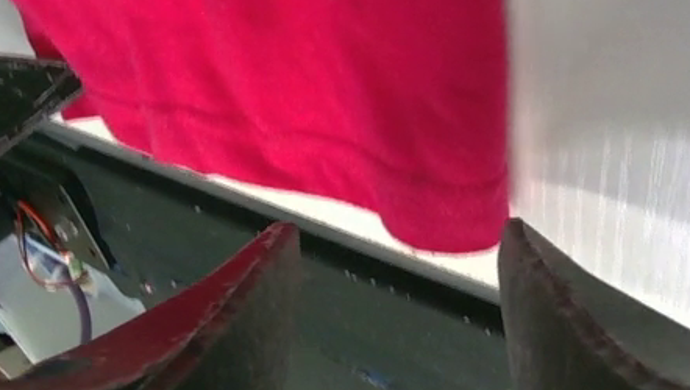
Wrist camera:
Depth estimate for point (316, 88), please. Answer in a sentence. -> The distance between the lens and point (316, 88) is 0.183 metres.
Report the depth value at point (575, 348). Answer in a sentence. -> The z-distance from the camera to point (575, 348) is 0.081 metres.
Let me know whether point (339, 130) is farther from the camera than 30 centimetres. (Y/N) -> N
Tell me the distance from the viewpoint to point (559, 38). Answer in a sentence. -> Point (559, 38) lies at roughly 0.130 metres from the camera.
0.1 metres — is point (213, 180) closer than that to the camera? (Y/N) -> N
